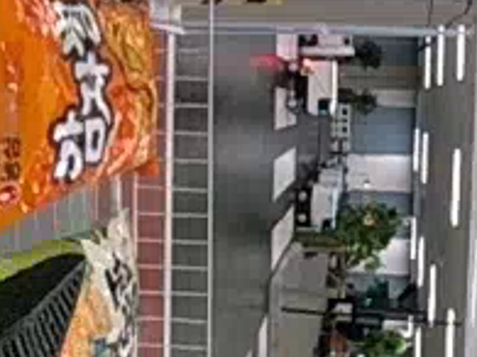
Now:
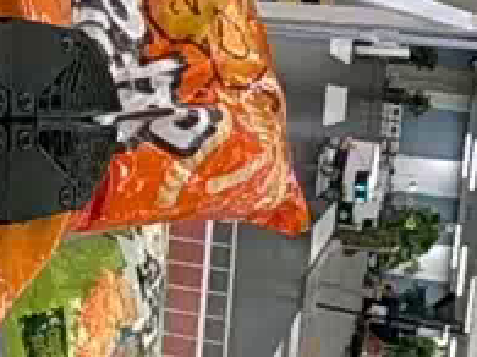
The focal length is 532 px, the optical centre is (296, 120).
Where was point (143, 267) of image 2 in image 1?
[112, 272]
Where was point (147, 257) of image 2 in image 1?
[117, 262]
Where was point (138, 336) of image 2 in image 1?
[114, 348]
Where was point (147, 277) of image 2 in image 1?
[118, 283]
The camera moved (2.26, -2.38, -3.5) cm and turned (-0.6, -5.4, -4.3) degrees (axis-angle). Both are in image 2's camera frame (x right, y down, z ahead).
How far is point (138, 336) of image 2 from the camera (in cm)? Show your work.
Same point in image 1: (114, 348)
Lens distortion: small
With the camera's turn undone = (114, 348) rotated by (0.6, 5.4, 4.3) degrees = (153, 323)
Shift in x = 153 − 138 = 15 px
Pixels from centre = 153 − 296 = -143 px
Depth = (focal length × move right − pixels from centre × move ahead) / shift = (532 × 2.26 − (-143) × (-3.5)) / 15 = (1202.32 − 500.5) / 15 = 701.82 / 15 = 46.8 cm
